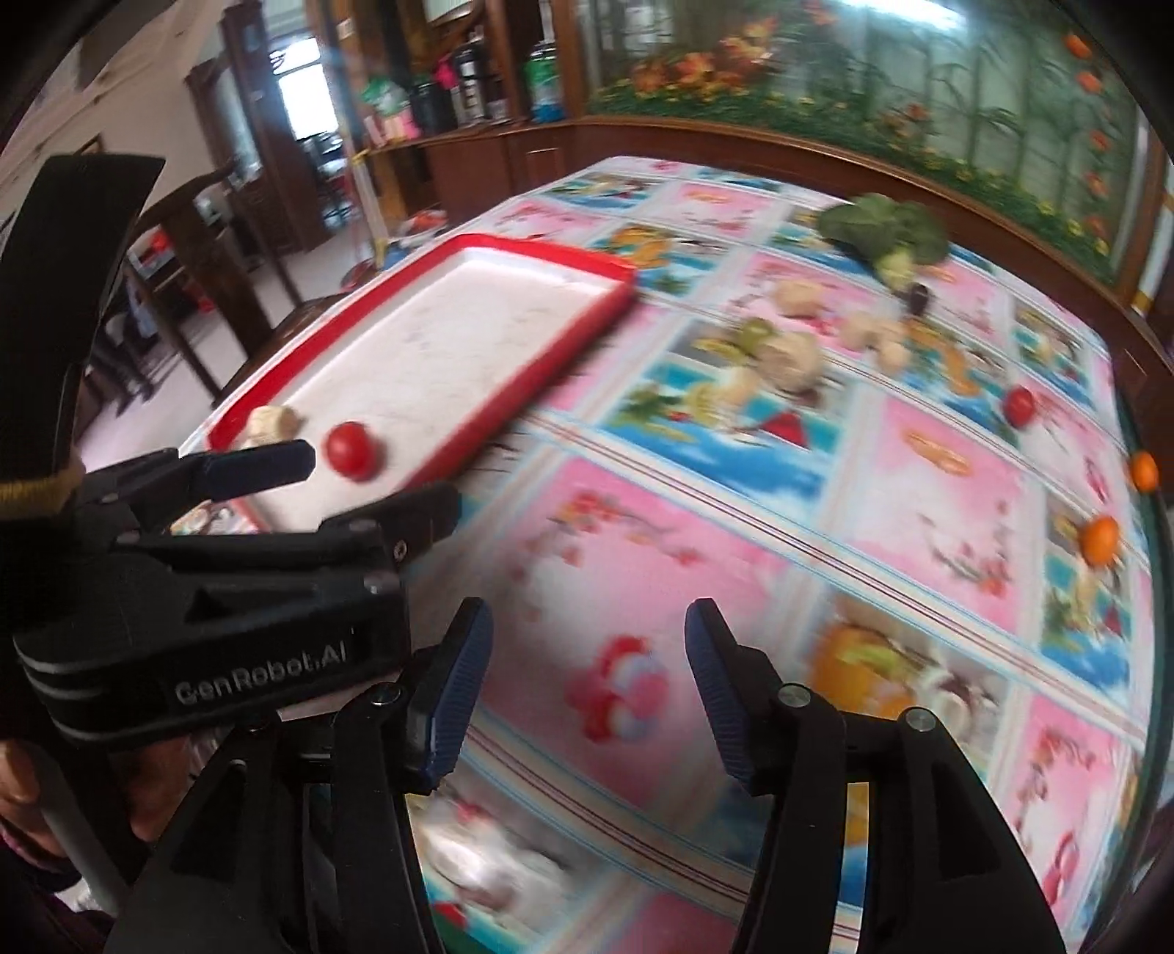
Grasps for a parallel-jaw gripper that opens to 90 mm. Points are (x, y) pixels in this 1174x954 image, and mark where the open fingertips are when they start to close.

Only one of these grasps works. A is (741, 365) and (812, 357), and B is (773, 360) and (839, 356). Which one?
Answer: A

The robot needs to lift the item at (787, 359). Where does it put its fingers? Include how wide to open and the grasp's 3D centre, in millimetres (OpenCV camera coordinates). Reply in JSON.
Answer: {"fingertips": [[731, 328], [804, 404]], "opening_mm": 79, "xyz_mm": [112, -78, 253]}

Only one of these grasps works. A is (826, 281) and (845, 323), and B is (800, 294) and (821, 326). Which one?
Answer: B

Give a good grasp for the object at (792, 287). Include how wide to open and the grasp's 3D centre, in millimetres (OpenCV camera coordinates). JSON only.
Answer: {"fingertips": [[756, 309], [834, 311]], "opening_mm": 68, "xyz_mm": [158, -133, 288]}

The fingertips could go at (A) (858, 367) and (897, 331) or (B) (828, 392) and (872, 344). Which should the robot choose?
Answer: A

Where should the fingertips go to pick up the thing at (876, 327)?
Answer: [[831, 323], [915, 367]]

